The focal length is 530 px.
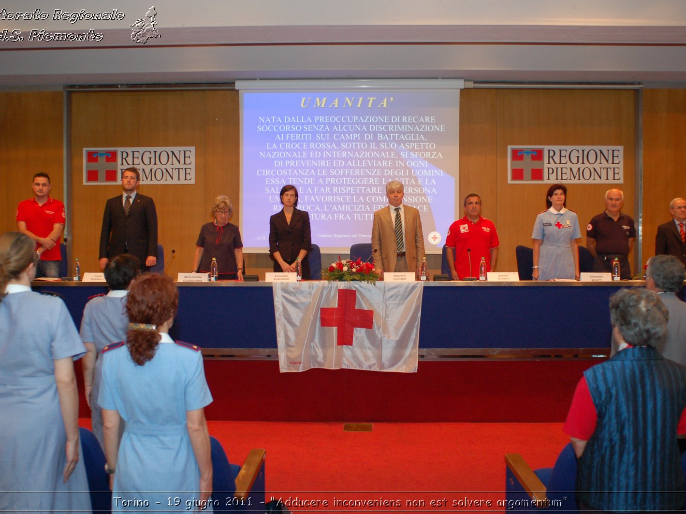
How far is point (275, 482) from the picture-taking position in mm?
2823

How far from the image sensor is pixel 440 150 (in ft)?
20.7

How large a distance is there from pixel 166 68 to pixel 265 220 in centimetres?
203

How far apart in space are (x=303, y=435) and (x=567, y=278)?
2654 mm

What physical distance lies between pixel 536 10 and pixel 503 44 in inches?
28.4

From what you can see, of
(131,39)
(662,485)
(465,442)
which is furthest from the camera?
(131,39)

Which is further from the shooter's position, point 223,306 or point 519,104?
point 519,104

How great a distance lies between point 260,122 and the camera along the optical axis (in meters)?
6.26

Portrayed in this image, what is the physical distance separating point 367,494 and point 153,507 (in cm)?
144

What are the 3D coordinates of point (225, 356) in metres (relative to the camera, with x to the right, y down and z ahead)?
(-0.84, 0.71, 3.79)

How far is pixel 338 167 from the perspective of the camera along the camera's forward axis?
20.6 feet

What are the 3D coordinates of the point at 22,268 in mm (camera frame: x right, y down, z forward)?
(-1030, 36, 1707)

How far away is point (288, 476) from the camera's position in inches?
114

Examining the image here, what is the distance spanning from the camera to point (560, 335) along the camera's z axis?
146 inches

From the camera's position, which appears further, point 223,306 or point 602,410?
point 223,306

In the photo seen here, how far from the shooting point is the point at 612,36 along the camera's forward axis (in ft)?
17.6

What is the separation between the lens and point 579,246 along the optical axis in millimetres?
5477

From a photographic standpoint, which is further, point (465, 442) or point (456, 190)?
point (456, 190)

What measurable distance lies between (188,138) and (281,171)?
129 cm

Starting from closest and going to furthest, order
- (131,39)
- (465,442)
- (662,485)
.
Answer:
1. (662,485)
2. (465,442)
3. (131,39)

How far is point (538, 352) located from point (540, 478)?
6.11ft

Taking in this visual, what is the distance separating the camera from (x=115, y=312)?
230 cm

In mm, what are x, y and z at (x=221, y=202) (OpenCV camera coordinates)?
(-1100, -498, 4813)
